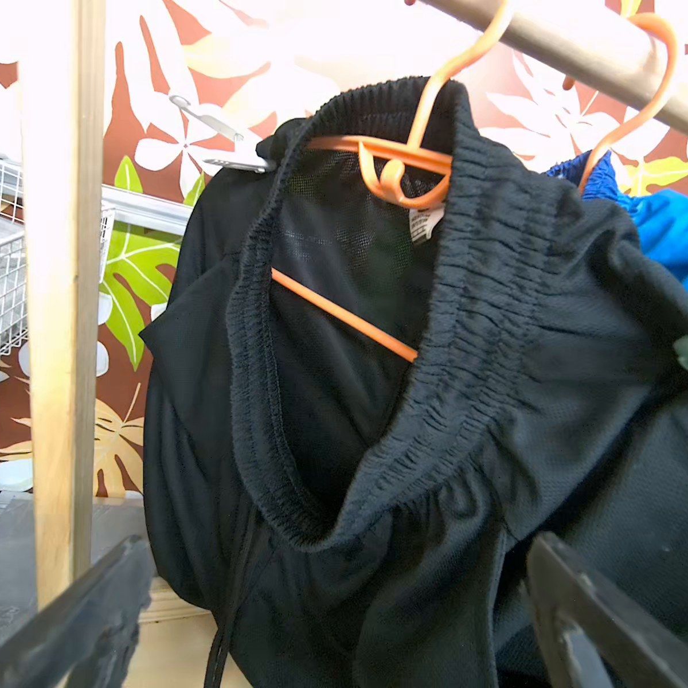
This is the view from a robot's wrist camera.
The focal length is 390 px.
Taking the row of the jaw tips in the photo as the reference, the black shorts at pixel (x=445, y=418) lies above it.
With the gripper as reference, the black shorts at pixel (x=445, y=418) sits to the right.
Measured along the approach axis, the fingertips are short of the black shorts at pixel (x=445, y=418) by 78 millimetres.
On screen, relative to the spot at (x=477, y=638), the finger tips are higher.
